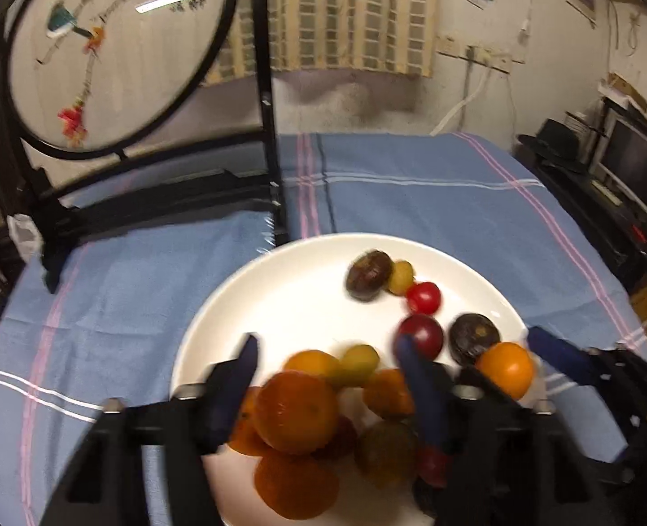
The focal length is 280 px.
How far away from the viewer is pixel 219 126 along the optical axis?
835 mm

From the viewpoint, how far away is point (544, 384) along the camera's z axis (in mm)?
134

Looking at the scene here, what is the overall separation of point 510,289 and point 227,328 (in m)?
0.266

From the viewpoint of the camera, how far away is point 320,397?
11.6 cm

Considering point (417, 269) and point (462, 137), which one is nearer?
point (417, 269)

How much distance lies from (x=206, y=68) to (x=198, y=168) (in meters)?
0.222

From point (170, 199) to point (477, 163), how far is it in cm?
48.3

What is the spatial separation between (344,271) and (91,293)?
28.4 cm

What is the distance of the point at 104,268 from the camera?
0.256 m

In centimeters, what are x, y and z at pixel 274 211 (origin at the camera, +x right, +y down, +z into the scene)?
(-4.7, -5.0, 26.2)

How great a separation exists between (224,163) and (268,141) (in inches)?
7.33

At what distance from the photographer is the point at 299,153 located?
0.419 meters

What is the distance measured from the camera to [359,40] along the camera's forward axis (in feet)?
1.838

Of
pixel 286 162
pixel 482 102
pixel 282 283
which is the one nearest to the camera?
pixel 282 283

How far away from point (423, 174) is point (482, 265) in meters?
0.187

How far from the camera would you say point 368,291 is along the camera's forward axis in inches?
8.20

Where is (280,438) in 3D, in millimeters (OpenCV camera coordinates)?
(-19, 77, 103)

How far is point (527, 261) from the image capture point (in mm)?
258

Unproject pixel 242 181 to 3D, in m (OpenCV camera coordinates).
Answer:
(-0.087, -0.088, 0.280)

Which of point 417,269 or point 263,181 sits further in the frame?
point 263,181

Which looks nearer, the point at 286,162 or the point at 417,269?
the point at 417,269

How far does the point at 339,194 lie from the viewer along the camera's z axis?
34.7cm

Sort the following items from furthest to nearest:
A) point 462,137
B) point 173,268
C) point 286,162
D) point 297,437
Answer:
point 462,137 > point 286,162 > point 173,268 > point 297,437
